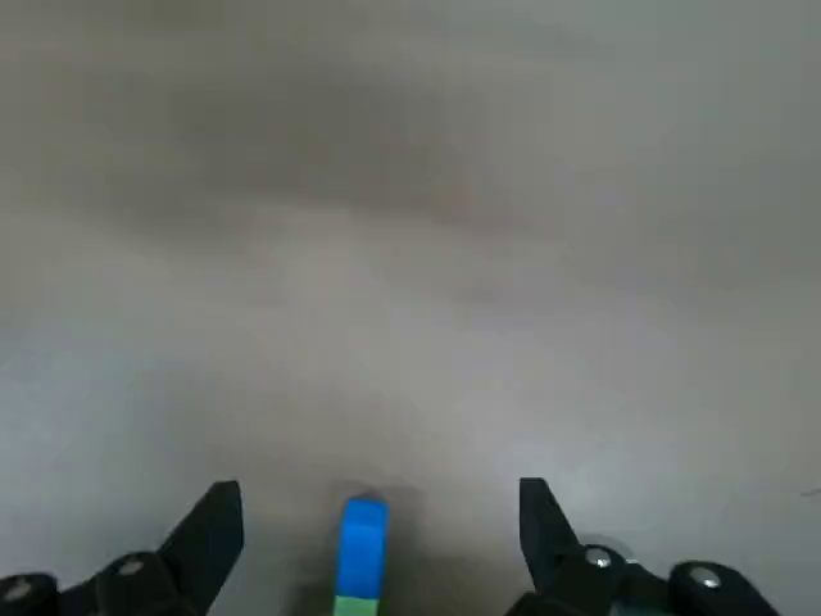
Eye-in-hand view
To bring the tool in line with the blue cube at column 362, row 537, nudge it left.
